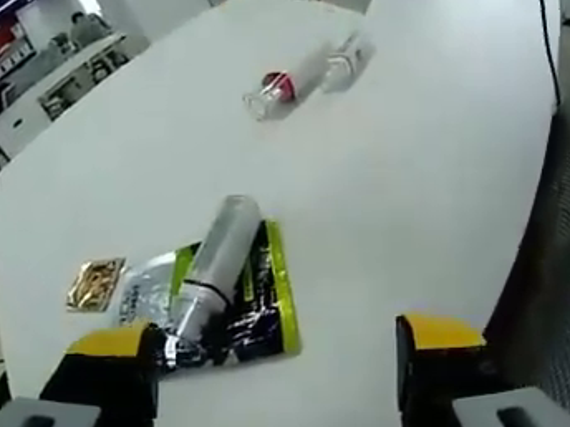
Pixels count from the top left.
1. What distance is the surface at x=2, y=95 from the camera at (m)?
The depth of the surface at x=2, y=95 is 2.438 meters.
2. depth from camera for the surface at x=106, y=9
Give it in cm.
The depth of the surface at x=106, y=9 is 239.0 centimeters.
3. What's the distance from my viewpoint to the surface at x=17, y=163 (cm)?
The distance between the lens and the surface at x=17, y=163 is 75.3 centimeters.
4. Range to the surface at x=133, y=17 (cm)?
The z-distance from the camera to the surface at x=133, y=17 is 227.7 centimeters.
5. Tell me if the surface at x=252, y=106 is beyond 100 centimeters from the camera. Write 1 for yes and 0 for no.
0
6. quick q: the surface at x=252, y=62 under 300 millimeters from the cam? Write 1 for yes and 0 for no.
0
